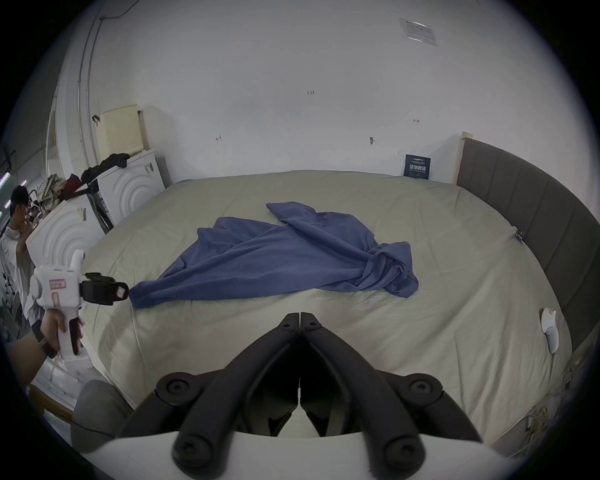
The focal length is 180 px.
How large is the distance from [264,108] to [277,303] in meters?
1.06

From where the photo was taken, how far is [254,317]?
28.0 centimetres

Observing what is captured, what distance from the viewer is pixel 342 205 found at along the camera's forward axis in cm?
57.3

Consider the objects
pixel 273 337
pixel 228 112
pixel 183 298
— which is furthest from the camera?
pixel 228 112

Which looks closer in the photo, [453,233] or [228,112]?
[453,233]

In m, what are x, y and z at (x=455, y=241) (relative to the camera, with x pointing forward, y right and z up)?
(0.372, 0.432, -0.004)

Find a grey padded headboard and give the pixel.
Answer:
(519, 201)

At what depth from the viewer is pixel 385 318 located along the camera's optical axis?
25.9 cm

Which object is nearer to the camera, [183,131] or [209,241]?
[209,241]

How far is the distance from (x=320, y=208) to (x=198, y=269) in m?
0.40

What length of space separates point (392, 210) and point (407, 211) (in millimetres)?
55

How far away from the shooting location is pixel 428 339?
210 millimetres

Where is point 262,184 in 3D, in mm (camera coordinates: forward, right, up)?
(810, -178, 265)

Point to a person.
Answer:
[16,227]

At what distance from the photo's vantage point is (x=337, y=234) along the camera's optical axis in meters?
0.40

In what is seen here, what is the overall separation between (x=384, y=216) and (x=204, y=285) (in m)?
0.51

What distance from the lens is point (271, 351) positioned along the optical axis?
2.73 inches

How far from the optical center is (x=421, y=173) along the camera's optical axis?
2.929ft

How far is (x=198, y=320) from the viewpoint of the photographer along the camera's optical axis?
10.64 inches
